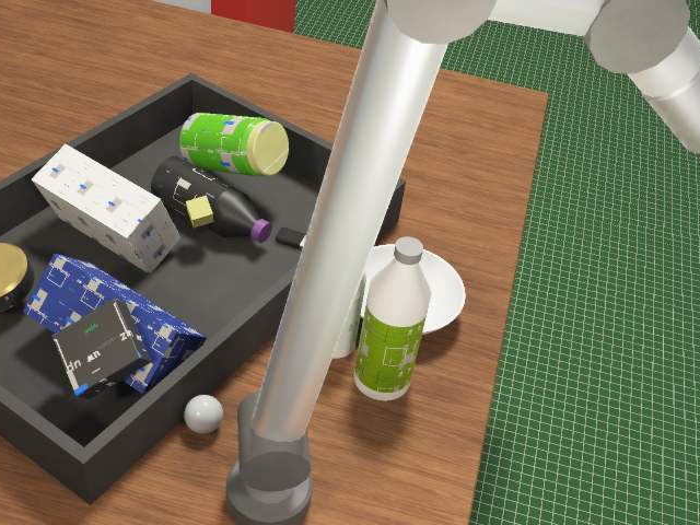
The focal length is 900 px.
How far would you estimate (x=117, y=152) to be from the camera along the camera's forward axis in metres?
1.320

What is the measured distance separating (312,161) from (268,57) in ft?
1.179

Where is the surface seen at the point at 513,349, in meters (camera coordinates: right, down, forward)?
(0.434, 0.231, 2.383)

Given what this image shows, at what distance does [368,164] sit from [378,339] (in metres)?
0.407

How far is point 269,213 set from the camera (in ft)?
4.230

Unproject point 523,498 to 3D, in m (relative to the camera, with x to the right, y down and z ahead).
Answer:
(0.396, 0.538, 2.051)

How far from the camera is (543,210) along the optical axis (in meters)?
2.829

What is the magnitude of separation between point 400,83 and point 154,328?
0.503m

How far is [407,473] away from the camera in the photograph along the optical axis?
1.000 metres

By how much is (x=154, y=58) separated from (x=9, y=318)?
2.079 ft

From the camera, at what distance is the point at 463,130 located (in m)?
1.502

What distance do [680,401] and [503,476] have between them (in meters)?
0.561

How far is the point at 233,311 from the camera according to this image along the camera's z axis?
3.754 feet

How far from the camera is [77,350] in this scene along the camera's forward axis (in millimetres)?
962

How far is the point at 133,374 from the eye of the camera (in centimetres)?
97.8

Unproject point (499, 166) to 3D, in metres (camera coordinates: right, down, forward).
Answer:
(0.239, -0.153, 1.439)

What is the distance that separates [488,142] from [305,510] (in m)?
0.768

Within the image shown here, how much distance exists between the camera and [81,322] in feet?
3.183
